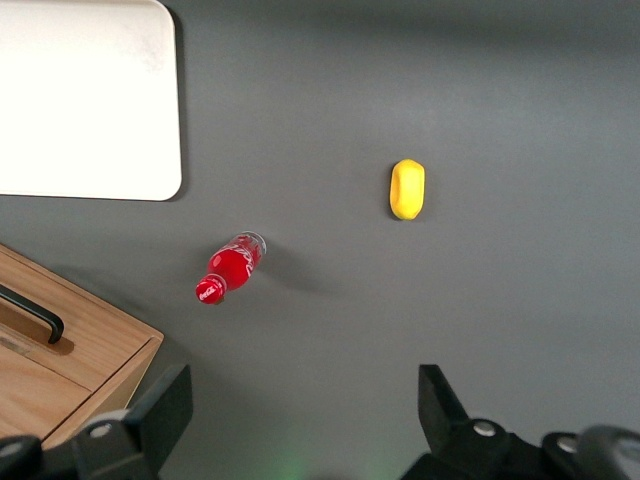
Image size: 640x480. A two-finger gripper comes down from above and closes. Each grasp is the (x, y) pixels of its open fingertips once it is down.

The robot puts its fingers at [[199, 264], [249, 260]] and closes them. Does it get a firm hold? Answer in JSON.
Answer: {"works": false, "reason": "slips"}

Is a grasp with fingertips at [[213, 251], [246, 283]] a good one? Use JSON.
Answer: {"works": false, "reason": "slips"}

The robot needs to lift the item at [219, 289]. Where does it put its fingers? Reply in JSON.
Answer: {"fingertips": [[198, 269], [234, 297]]}

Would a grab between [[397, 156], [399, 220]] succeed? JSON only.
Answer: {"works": true}

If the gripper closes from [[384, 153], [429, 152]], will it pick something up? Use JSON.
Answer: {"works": false, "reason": "slips"}

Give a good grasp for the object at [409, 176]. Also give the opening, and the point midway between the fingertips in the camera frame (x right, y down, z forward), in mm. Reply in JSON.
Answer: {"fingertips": [[383, 189], [427, 189]], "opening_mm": 62, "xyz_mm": [114, -72, 541]}

